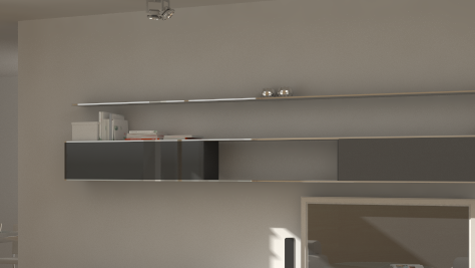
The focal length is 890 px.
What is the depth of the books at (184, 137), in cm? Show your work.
Edge pixels: (163, 137), (201, 137)
True size: about 29.0 cm
Apparent size = 201 - 163 = 38 px
Distance from the camera = focal length * true size / apparent size = 890 * 29.0 / 38 = 679.2 cm
